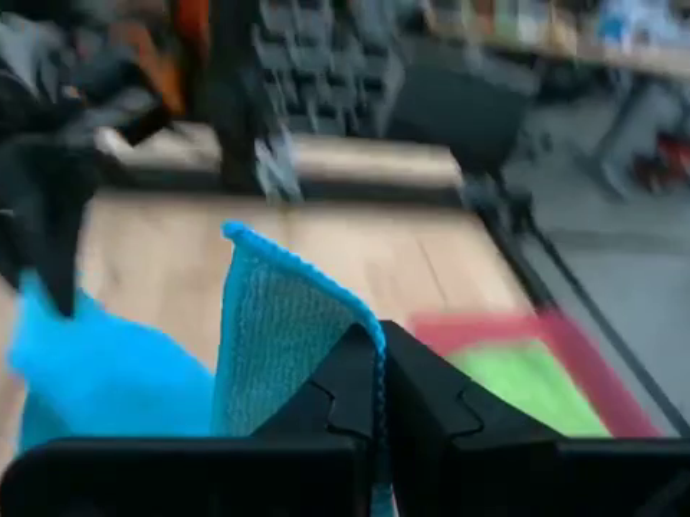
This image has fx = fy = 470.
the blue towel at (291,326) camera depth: 0.10 meters
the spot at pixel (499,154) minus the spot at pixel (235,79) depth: 1.51 meters
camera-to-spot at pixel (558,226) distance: 2.45 meters
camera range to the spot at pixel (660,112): 3.14 meters
